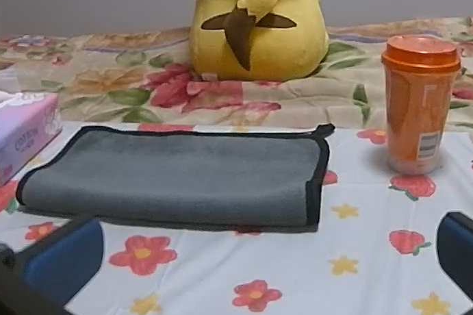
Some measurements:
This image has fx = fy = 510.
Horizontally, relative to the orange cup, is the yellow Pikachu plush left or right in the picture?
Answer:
Left.
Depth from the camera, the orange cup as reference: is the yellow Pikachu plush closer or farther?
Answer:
Farther.
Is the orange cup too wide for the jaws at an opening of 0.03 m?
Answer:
Yes.
